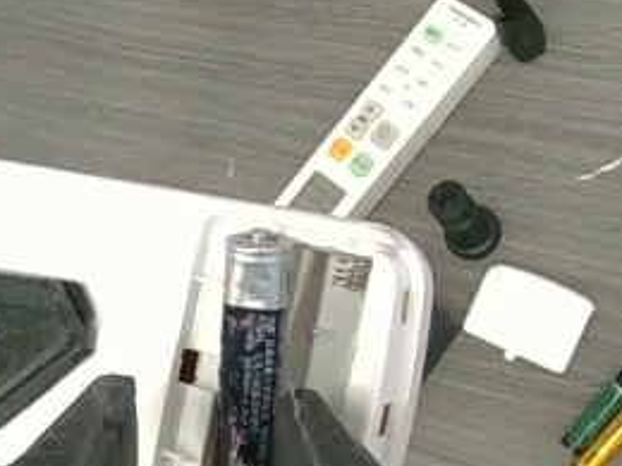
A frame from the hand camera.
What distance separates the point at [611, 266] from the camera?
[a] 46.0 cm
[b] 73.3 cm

a

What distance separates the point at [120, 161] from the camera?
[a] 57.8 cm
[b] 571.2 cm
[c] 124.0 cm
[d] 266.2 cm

a

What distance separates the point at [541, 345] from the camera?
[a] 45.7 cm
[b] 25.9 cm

a

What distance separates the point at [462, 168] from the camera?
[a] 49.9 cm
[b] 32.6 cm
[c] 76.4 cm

a

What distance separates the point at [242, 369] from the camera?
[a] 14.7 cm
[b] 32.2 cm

a

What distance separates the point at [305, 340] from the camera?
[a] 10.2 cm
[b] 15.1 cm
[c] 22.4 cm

b

